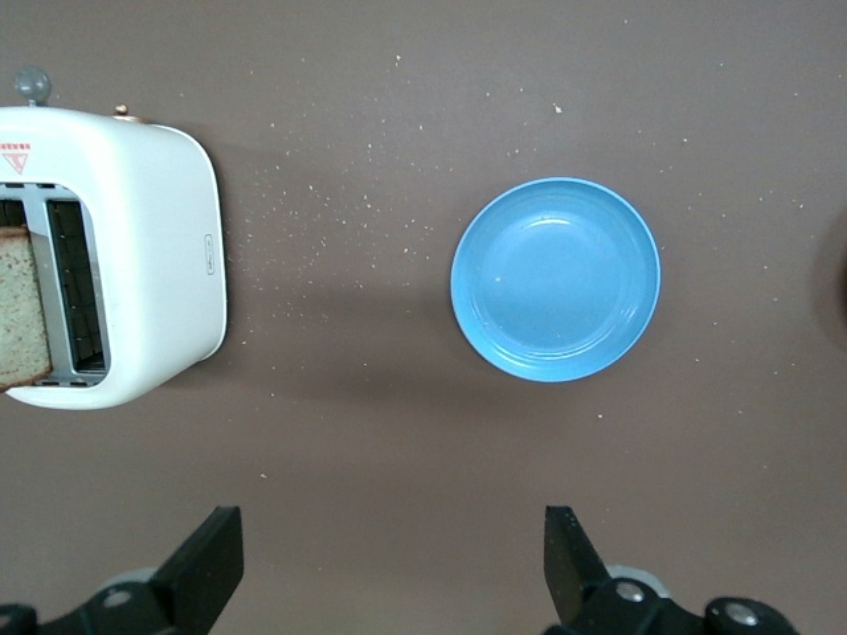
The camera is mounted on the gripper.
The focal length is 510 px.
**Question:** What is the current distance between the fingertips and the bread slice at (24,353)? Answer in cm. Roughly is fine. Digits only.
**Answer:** 34

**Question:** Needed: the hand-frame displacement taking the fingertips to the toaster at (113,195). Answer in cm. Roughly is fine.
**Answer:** left 21, up 13, forward 20

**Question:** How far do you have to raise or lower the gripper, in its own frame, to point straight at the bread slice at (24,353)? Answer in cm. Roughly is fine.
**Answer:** up 2

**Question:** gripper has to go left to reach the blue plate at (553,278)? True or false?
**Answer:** False

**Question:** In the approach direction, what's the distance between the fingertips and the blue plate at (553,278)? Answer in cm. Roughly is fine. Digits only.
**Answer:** 35

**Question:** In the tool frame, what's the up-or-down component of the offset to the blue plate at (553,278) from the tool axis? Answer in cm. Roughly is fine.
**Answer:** up 8

